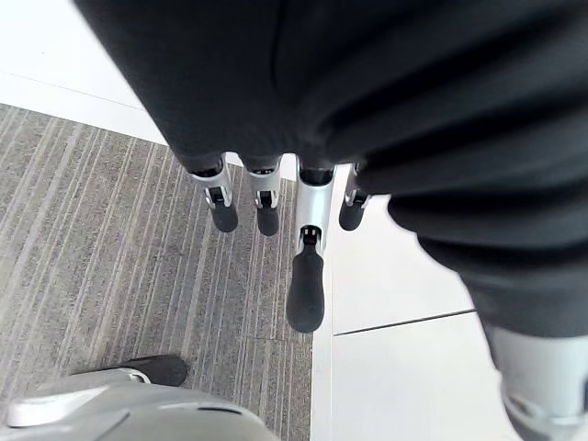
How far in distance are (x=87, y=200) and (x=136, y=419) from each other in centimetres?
54.9

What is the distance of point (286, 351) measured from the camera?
0.594 metres

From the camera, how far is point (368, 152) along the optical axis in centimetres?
6.5

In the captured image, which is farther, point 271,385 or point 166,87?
point 271,385

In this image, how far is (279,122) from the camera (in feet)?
0.234

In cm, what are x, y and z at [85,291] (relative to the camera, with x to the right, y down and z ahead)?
(-39.6, 11.6, 51.3)

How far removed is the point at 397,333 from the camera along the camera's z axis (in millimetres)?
390

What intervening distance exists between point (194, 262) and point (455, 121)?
24.08 inches

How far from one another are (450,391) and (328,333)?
11.67 inches

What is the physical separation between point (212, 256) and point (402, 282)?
1.335 ft

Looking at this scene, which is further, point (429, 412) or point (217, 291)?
point (217, 291)

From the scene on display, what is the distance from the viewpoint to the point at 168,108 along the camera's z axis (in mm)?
70

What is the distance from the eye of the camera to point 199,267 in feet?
1.960

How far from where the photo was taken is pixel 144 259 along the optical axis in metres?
0.568

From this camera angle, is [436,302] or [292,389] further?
[292,389]

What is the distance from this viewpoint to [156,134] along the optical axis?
0.665m

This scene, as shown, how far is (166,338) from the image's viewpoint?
0.529 metres

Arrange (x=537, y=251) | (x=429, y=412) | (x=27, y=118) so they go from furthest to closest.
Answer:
1. (x=27, y=118)
2. (x=429, y=412)
3. (x=537, y=251)

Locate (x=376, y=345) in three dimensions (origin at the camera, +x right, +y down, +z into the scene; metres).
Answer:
(0.114, 0.180, 0.428)

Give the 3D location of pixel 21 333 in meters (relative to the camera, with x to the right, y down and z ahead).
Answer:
(-0.466, 0.176, 0.458)

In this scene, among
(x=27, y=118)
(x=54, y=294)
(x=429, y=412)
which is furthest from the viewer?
(x=27, y=118)

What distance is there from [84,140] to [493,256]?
79.6cm

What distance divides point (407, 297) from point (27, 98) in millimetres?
820
